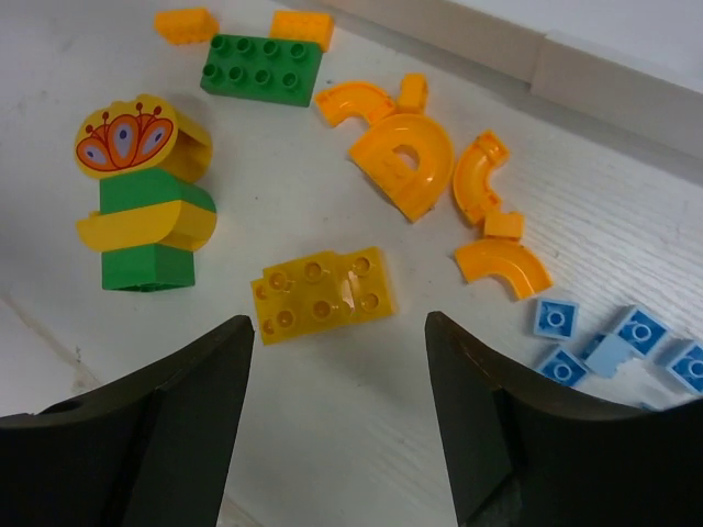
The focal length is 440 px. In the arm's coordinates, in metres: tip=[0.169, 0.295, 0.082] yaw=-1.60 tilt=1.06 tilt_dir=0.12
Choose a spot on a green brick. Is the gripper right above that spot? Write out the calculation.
Green brick: at (261, 68)
Going straight down, the gripper lands at: (365, 325)
Gap right in the image ≈ -0.053 m
Gap up in the image ≈ 0.133 m
Image right, in the arm's axes = (cos(yaw), sin(yaw)) = (cos(-1.60), sin(-1.60)) = (-0.029, -1.000)
Image up, in the arm's axes = (-sin(yaw), cos(yaw)) = (1.000, -0.029)
Move = gap right × image right + gap up × image up = -0.053 × (-0.029, -1.000) + 0.133 × (1.000, -0.029) = (0.135, 0.049) m
New position = tip + move = (0.169, 0.295) + (0.135, 0.049) = (0.304, 0.344) m
Distance to move = √(0.135² + 0.049²) = 0.144 m
Lined up (within 0.02 m)? 0.144 ≥ 0.02, so no
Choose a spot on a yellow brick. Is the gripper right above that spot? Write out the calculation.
Yellow brick: at (321, 294)
Going straight down, the gripper lands at: (365, 325)
Gap right in the image ≈ -0.014 m
Gap up in the image ≈ 0.013 m
Image right, in the arm's axes = (cos(yaw), sin(yaw)) = (cos(-1.60), sin(-1.60)) = (-0.029, -1.000)
Image up, in the arm's axes = (-sin(yaw), cos(yaw)) = (1.000, -0.029)
Move = gap right × image right + gap up × image up = -0.014 × (-0.029, -1.000) + 0.013 × (1.000, -0.029) = (0.013, 0.014) m
New position = tip + move = (0.169, 0.295) + (0.013, 0.014) = (0.182, 0.309) m
Distance to move = √(0.013² + 0.014²) = 0.019 m
Lined up (within 0.02 m)? 0.019 < 0.02, so yes
